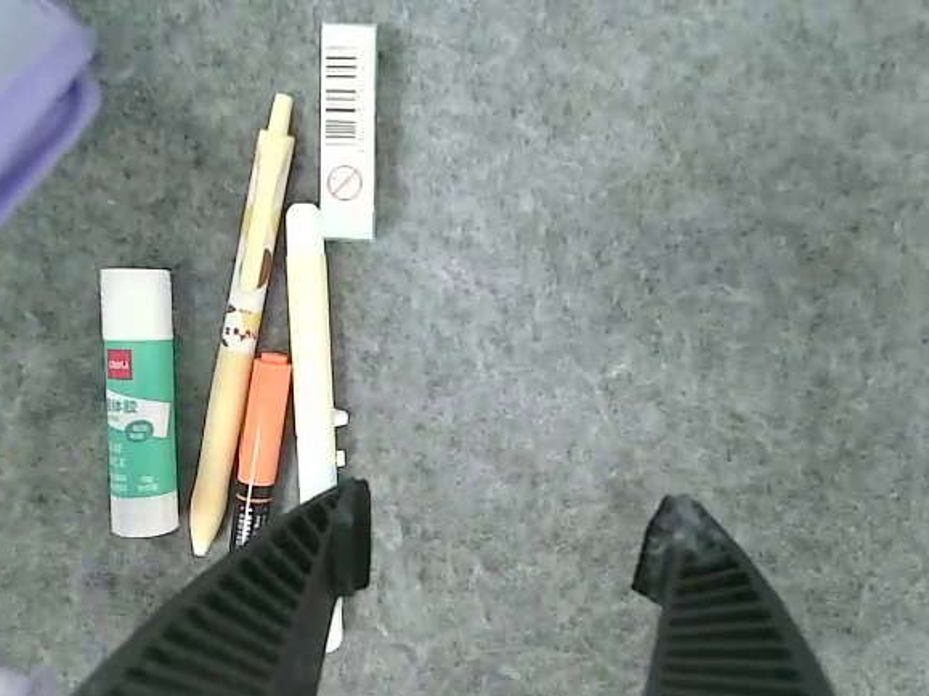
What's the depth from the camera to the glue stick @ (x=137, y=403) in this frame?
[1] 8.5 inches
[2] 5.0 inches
1
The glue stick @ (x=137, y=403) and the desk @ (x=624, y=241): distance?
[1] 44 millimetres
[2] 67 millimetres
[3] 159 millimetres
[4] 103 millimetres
3
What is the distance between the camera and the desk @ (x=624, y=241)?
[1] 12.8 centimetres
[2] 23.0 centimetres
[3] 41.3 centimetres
2
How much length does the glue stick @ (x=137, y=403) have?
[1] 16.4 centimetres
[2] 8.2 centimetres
2
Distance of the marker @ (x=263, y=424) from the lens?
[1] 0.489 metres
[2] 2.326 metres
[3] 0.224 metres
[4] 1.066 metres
3
